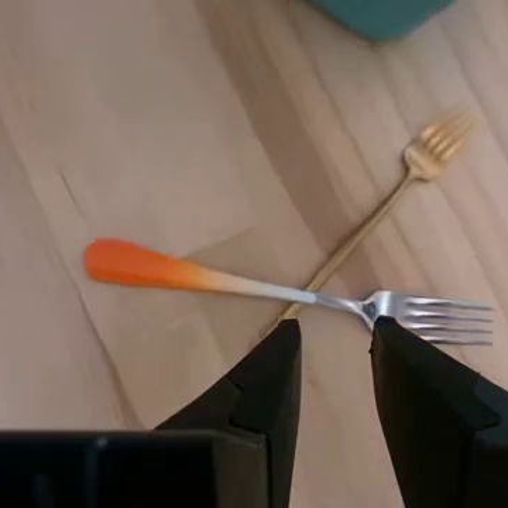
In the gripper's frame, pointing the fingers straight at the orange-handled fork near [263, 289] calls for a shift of 2.8 cm left and 4.0 cm down.
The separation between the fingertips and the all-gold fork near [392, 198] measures 16.5 cm.
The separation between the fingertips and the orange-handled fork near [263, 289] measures 12.2 cm.
